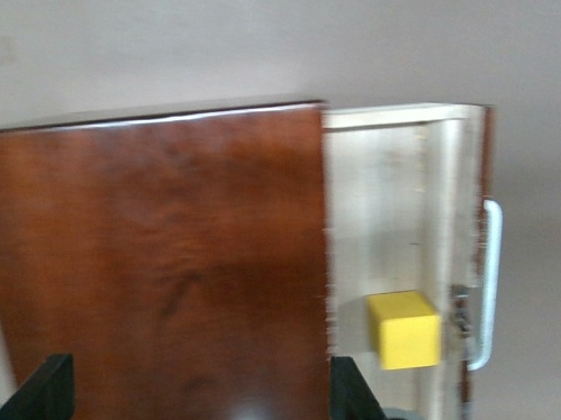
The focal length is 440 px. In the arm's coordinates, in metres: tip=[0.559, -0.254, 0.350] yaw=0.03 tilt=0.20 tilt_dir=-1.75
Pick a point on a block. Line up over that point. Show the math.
Block: pixel (405, 325)
Where the gripper would land: (224, 230)
Gap right in the image ≈ 0.148 m
Gap up in the image ≈ -0.099 m
Image right, in the arm's axes = (cos(yaw), sin(yaw)) = (cos(0.03), sin(0.03)) = (1.000, 0.030)
Image up, in the arm's axes = (-sin(yaw), cos(yaw)) = (-0.030, 1.000)
Move = gap right * image right + gap up * image up = 0.148 * (1.000, 0.030) + (-0.099) * (-0.030, 1.000) = (0.151, -0.095) m
New position = tip + move = (0.559, -0.254) + (0.151, -0.095) = (0.710, -0.349) m
Distance to move = sqrt(0.151^2 + (-0.095)^2) = 0.178 m
Lined up before moving (within 0.02 m)? 0.178 >= 0.02, so no
